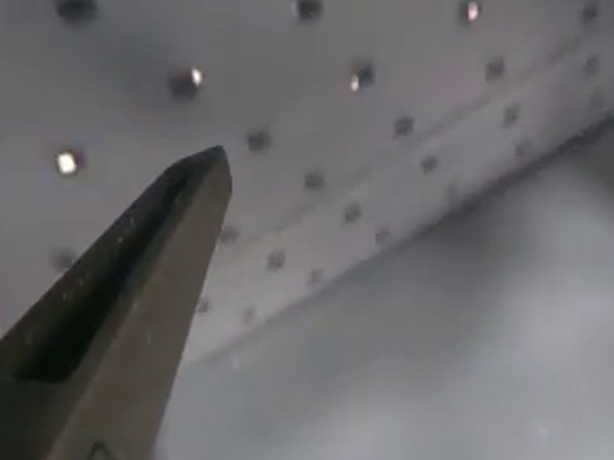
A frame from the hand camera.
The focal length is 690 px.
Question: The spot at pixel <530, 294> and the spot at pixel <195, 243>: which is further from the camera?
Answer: The spot at pixel <530, 294>

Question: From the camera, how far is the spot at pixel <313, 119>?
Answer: 16.1 centimetres

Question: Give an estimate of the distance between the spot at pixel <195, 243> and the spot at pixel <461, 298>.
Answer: 12.2 centimetres

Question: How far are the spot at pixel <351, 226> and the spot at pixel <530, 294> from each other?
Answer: 6.0 centimetres

